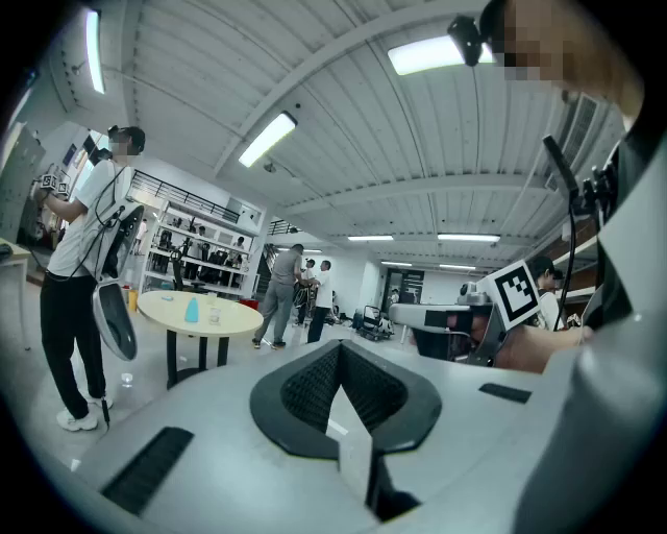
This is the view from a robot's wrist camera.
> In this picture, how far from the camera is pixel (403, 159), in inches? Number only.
67.3
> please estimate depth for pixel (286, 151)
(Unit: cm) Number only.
197.3
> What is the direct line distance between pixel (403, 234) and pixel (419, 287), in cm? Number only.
259.7
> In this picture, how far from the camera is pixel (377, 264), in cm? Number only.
610.7
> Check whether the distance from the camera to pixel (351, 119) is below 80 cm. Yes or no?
no
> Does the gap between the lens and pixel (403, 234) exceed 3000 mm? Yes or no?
yes
